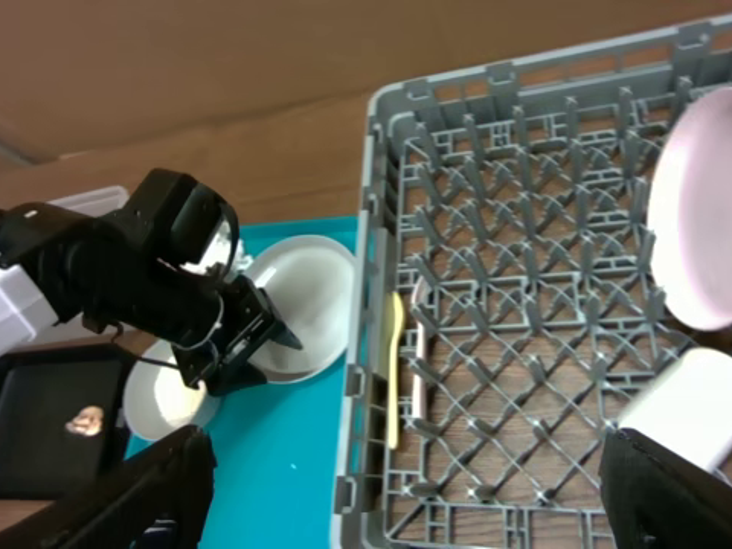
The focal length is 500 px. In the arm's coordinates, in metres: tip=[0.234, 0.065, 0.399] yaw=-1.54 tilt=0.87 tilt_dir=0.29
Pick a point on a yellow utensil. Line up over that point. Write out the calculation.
Yellow utensil: at (395, 322)
Going straight down, the gripper lands at: (537, 479)
Gap right in the picture ~ -0.127 m
Gap up in the picture ~ 0.150 m
Picture right, in the arm's axes = (cos(yaw), sin(yaw)) = (cos(-1.54), sin(-1.54)) = (0.031, -1.000)
Picture up, in the arm's axes = (-sin(yaw), cos(yaw)) = (1.000, 0.031)
Move = gap right * picture right + gap up * picture up = -0.127 * (0.031, -1.000) + 0.150 * (1.000, 0.031) = (0.146, 0.132) m
Target = tip + move = (0.234, 0.065) + (0.146, 0.132) = (0.380, 0.197) m
Length of the move = sqrt(0.146**2 + 0.132**2) = 0.197 m
Lined up to begin with (within 0.02 m)? 0.197 >= 0.02, so no
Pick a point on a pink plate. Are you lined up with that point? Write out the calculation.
Pink plate: at (731, 185)
Going straight down, the gripper lands at: (537, 479)
Gap right in the picture ~ 0.172 m
Gap up in the picture ~ 0.206 m
Picture right, in the arm's axes = (cos(yaw), sin(yaw)) = (cos(-1.54), sin(-1.54)) = (0.031, -1.000)
Picture up, in the arm's axes = (-sin(yaw), cos(yaw)) = (1.000, 0.031)
Move = gap right * picture right + gap up * picture up = 0.172 * (0.031, -1.000) + 0.206 * (1.000, 0.031) = (0.211, -0.166) m
Target = tip + move = (0.234, 0.065) + (0.211, -0.166) = (0.445, -0.101) m
Length of the move = sqrt(0.211**2 + (-0.166)**2) = 0.268 m
Lined up (within 0.02 m)? 0.268 >= 0.02, so no
